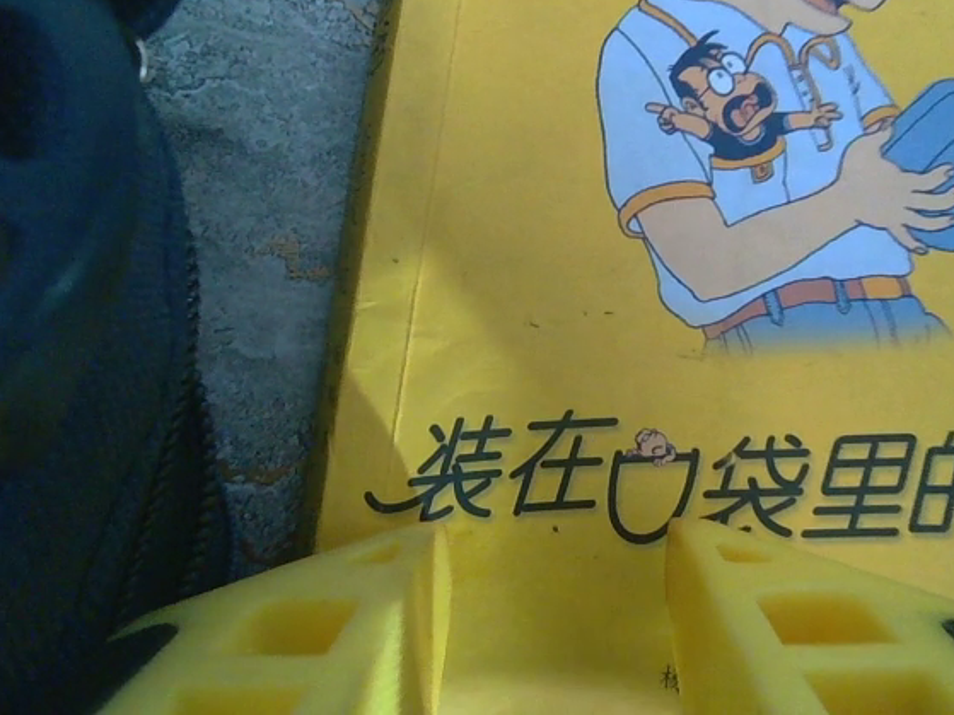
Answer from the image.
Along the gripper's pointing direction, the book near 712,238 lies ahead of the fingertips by 2.9 cm.
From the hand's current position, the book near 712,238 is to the right.
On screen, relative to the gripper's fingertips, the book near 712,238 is higher.
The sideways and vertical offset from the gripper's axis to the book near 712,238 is 2.4 cm right and 3.7 cm up.
